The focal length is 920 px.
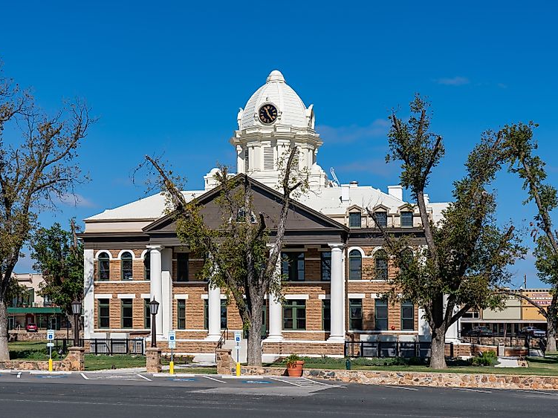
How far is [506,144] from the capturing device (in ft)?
133

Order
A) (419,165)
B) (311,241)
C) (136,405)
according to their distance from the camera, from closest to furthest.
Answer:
1. (136,405)
2. (419,165)
3. (311,241)

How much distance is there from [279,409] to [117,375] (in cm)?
1419

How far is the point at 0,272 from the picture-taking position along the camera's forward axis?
44102mm

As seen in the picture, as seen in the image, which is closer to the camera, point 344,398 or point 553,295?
point 344,398

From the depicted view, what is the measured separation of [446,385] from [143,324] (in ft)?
90.6

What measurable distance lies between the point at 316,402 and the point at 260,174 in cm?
4014

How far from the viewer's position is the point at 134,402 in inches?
1026

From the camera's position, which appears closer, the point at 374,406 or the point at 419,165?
the point at 374,406

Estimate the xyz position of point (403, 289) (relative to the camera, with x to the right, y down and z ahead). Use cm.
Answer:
(554, 359, 4099)

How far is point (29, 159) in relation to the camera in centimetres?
4440

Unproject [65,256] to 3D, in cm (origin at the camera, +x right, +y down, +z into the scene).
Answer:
(-1585, 354, 6849)

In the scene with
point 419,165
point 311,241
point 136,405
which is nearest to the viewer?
point 136,405

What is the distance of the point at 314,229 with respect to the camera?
52.9m

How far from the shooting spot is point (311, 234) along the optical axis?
5311cm

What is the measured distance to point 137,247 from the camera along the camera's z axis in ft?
187

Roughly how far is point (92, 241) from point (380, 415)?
36936 millimetres

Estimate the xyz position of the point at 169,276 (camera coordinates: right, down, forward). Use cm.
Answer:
(-660, 409, 5576)

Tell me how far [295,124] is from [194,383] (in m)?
35.8

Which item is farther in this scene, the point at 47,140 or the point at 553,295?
the point at 553,295

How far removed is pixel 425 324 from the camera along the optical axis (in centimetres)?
5408

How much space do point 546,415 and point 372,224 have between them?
31.6m

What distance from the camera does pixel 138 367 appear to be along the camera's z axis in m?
42.3
